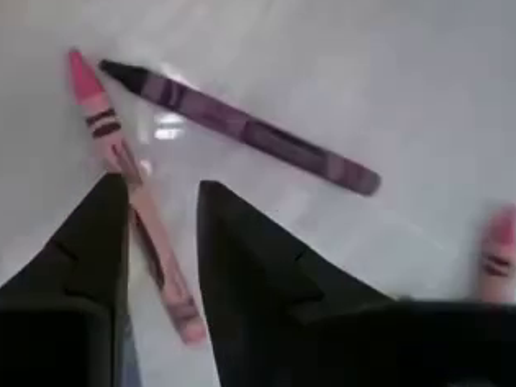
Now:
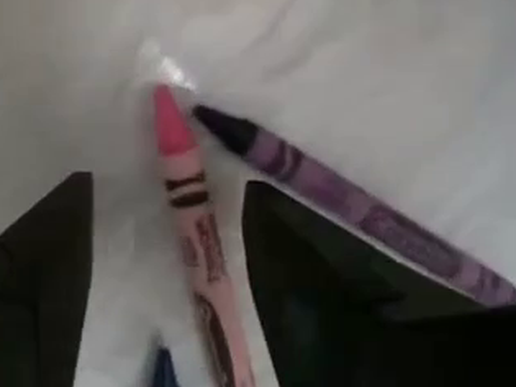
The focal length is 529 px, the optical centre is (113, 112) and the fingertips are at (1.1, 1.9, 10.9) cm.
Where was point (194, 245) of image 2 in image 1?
[112, 164]
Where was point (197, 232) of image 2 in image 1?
[113, 153]
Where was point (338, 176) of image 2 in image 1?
[218, 102]
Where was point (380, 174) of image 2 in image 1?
[256, 98]
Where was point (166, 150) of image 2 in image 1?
[81, 95]
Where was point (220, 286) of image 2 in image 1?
[139, 195]
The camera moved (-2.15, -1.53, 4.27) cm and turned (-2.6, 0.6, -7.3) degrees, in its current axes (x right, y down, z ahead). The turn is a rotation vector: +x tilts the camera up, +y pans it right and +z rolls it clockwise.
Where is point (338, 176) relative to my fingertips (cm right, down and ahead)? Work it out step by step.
Same point in image 1: (218, 102)
Lens distortion: small
Corrected for the turn = (218, 102) rotated by (2.6, -0.6, 7.3) degrees = (214, 91)
Shift in x = 214 - 338 = -124 px
Pixels from centre = 214 - 113 = 101 px
Depth = (focal length * move right - pixels from centre * move ahead) / shift = (529 * (-2.15) - 101 * 4.27) / (-124) = (-1137.35 - 431.27) / (-124) = -1568.62 / (-124) = 12.7 cm
Right of the camera = (x - centre x) * depth / focal length = (338 - 113) * 12.7 / 529 = 5.4 cm
Down from the camera = (y - centre y) * depth / focal length = (176 - 112) * 12.7 / 529 = 1.5 cm
From the fingertips = (right, down, depth) - fingertips = (5.4, 1.5, 12.7) - (1.1, 1.9, 10.9) = (4.3, -0.4, 1.8) cm
Is that point where the fingertips would close? no
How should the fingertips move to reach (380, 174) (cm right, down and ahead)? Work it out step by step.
Same point in image 1: (256, 98)
Lens distortion: small
Corrected for the turn = (256, 98) rotated by (2.6, -0.6, 7.3) degrees = (252, 92)
Shift in x = 252 - 380 = -128 px
Pixels from centre = 252 - 113 = 139 px
Depth = (focal length * move right - pixels from centre * move ahead) / shift = (529 * (-2.15) - 139 * 4.27) / (-128) = (-1137.35 - 593.53) / (-128) = -1730.88 / (-128) = 13.5 cm
Right of the camera = (x - centre x) * depth / focal length = (380 - 113) * 13.5 / 529 = 6.8 cm
Down from the camera = (y - centre y) * depth / focal length = (174 - 112) * 13.5 / 529 = 1.6 cm
From the fingertips = (right, down, depth) - fingertips = (6.8, 1.6, 13.5) - (1.1, 1.9, 10.9) = (5.7, -0.3, 2.6) cm
Is that point where the fingertips would close? no
